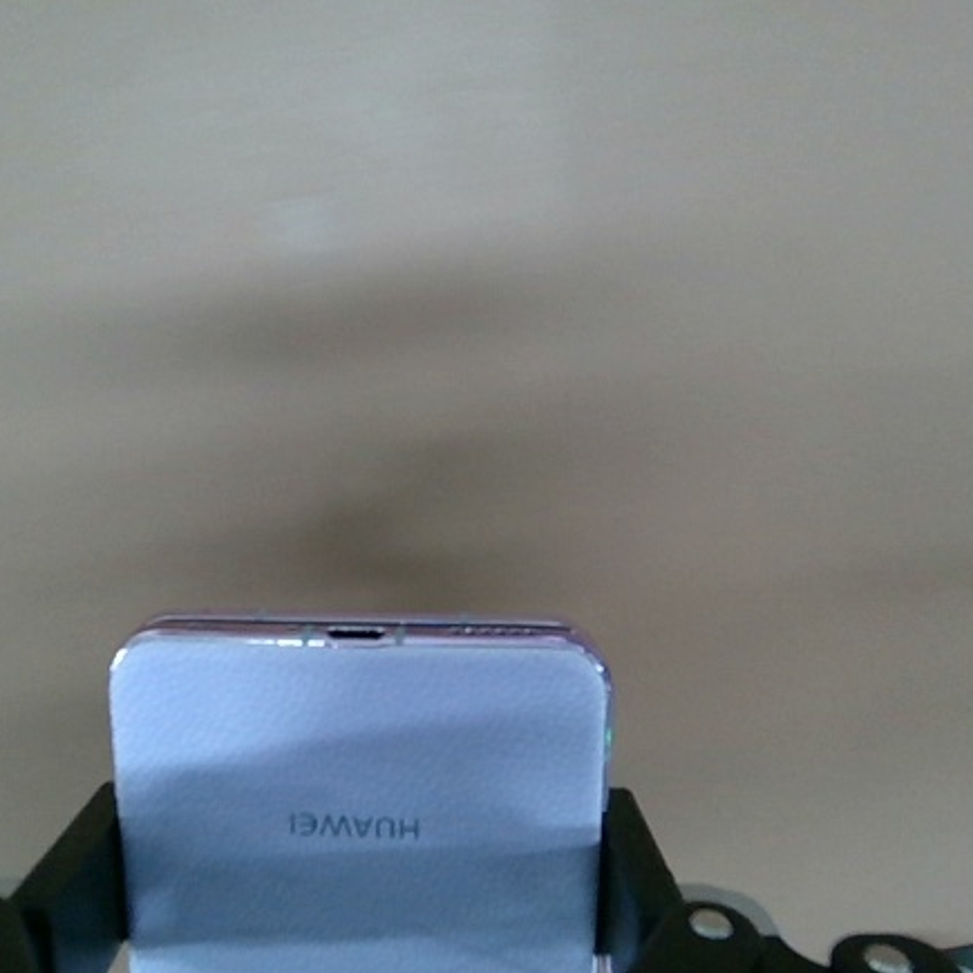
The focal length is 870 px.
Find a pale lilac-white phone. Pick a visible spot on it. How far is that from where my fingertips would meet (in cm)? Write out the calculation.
Where the fingertips would meet: pixel (366, 816), depth: about 16.4 cm
Pale lilac-white phone: pixel (361, 801), depth: about 12.6 cm
Forward = object depth - fingertip depth = 12.6 - 16.4 = -3.8 cm
Right of the fingertips: about 0.2 cm
Down from the fingertips: about -1.7 cm
Distance = sqrt(forward^2 + right^2 + down^2) = sqrt((-3.8)^2 + 0.2^2 + (-1.7)^2) = 4.2 cm
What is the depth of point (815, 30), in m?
0.285
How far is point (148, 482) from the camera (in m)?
0.322
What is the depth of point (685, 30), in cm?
28.3
